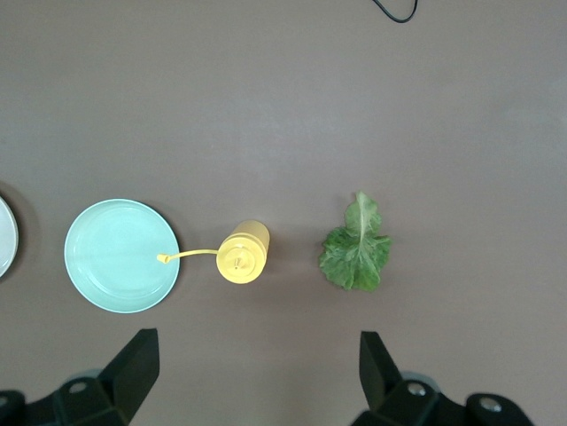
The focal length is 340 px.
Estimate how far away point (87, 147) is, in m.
0.58
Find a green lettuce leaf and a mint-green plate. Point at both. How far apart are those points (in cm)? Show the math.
Green lettuce leaf: pixel (353, 257), depth ≈ 58.8 cm
Mint-green plate: pixel (115, 240), depth ≈ 59.5 cm
Difference in the image plane ≈ 41.3 cm
Depth difference = 59.5 - 58.8 = 0.7 cm
Straight-line distance = sqrt(difference in the image plane^2 + depth difference^2) = sqrt(41.3^2 + 0.7^2) = 41.3 cm
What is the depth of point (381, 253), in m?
0.59
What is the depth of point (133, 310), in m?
0.59
